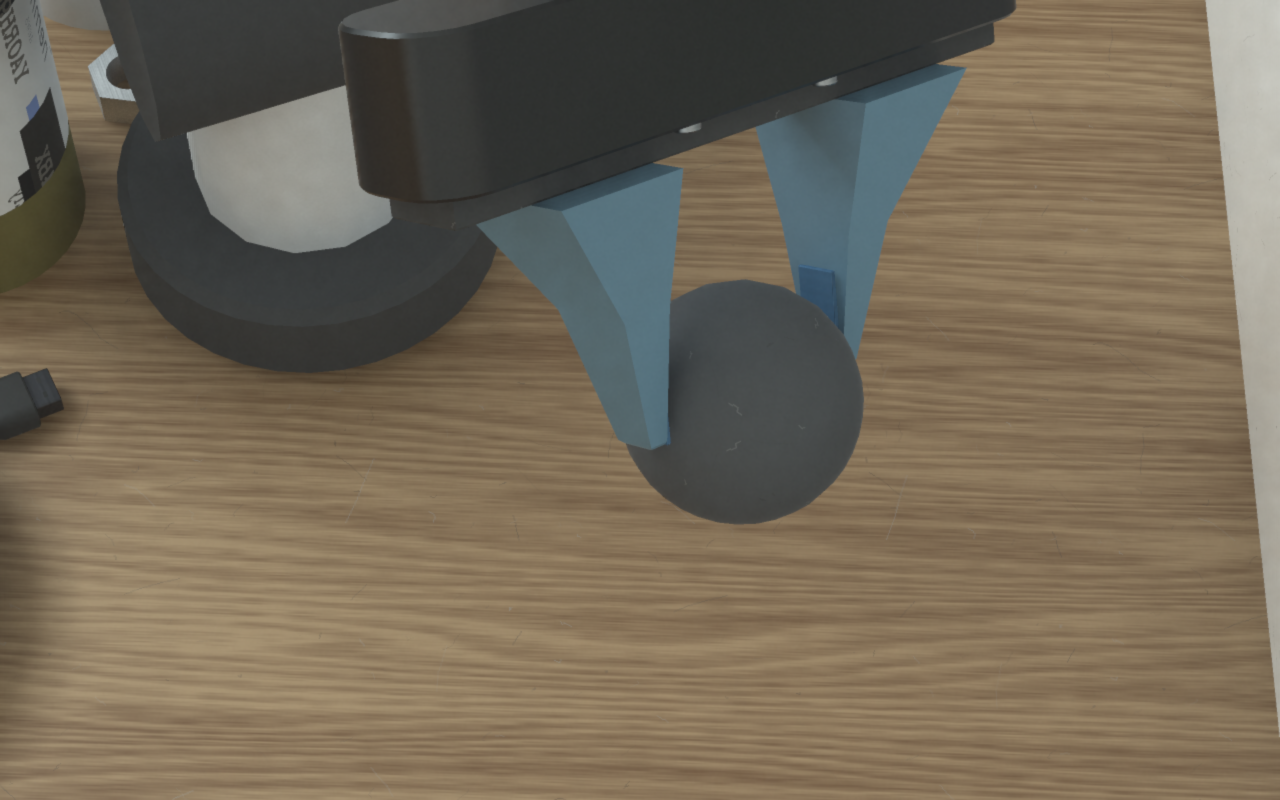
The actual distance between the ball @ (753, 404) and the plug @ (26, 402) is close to 49.7 cm.
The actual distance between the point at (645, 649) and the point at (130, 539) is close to 16.9 cm.
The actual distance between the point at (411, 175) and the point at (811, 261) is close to 10.5 cm.
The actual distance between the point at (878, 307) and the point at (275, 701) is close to 24.5 cm.
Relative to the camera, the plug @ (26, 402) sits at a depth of 95.1 cm.
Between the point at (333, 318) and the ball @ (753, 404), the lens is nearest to the ball @ (753, 404).
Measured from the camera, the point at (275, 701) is 90.6 cm away.
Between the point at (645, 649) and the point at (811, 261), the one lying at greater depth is the point at (645, 649).
